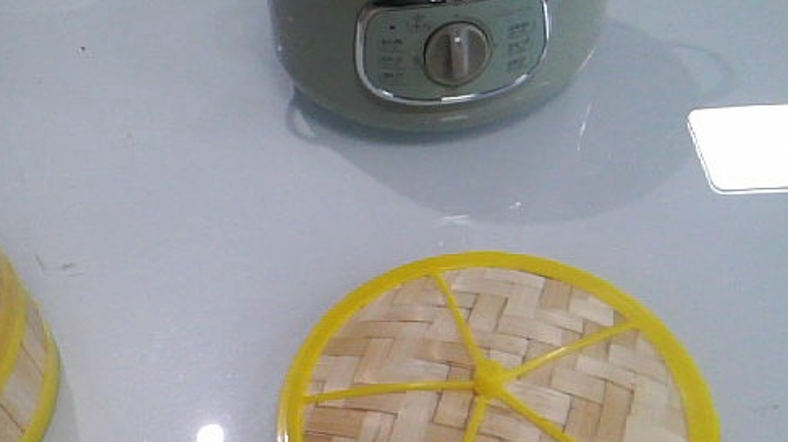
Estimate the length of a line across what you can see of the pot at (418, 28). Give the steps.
Real size ≈ 22.0 cm
Opposite edges: (274, 30), (597, 30)
Apparent size = 597 − 274 = 323 px
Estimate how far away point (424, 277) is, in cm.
46.4
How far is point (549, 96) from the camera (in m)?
0.55
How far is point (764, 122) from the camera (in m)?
0.54
